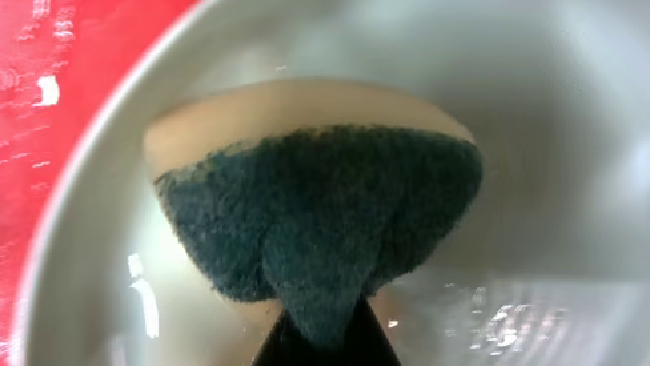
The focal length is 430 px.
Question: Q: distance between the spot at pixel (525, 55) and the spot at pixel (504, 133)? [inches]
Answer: ~0.7 in

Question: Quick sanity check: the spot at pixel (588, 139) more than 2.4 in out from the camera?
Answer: yes

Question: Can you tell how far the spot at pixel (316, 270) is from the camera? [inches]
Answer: ~3.3 in

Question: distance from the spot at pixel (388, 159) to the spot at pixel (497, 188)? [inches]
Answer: ~1.5 in

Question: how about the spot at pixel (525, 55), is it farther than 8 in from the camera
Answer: no

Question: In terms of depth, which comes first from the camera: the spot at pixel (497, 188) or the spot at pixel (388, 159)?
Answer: the spot at pixel (388, 159)

